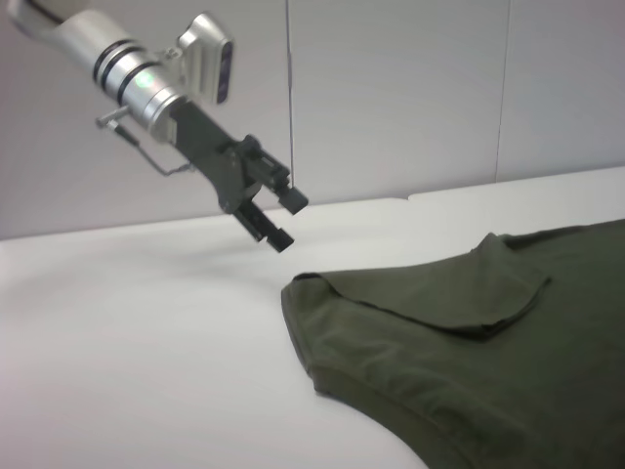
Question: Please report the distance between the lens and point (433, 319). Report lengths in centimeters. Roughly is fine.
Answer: 50 centimetres

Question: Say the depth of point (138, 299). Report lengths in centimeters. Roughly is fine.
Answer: 57 centimetres

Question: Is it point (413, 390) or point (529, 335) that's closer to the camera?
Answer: point (413, 390)

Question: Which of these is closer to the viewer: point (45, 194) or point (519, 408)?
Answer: point (519, 408)

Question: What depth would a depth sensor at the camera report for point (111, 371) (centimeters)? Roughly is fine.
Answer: 45 centimetres

